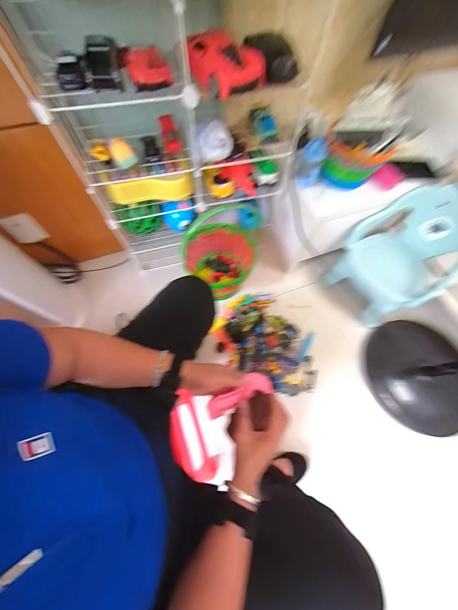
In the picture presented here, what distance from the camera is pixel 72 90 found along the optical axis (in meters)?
0.47

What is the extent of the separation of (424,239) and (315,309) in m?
0.48

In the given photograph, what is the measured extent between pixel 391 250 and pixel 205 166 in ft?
2.61

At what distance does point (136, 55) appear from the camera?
0.48 meters

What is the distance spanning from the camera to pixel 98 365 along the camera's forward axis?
0.35m

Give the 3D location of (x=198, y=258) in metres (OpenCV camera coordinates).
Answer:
(-0.145, -0.218, 1.015)

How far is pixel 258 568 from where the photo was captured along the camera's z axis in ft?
1.11

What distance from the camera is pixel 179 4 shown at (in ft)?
1.23

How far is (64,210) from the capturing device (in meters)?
0.88

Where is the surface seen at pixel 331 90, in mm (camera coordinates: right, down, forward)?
(358, -745, 755)

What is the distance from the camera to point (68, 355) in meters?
0.33

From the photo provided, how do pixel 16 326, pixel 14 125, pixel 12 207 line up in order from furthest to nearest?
pixel 12 207
pixel 14 125
pixel 16 326

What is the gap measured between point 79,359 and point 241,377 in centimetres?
26.7

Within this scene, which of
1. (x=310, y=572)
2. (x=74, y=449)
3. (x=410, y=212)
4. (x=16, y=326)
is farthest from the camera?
(x=410, y=212)

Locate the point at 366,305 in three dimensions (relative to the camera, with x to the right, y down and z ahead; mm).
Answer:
(574, 2, 908)

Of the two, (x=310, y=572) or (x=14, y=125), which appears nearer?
(x=310, y=572)

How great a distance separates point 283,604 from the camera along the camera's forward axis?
30.8 centimetres

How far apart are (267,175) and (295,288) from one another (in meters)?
0.50

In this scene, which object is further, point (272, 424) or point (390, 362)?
point (390, 362)

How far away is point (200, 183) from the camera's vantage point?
2.645 feet

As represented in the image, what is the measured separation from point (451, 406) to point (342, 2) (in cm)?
130.2

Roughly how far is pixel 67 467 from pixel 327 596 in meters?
0.40

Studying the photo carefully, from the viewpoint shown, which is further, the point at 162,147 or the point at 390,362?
the point at 390,362
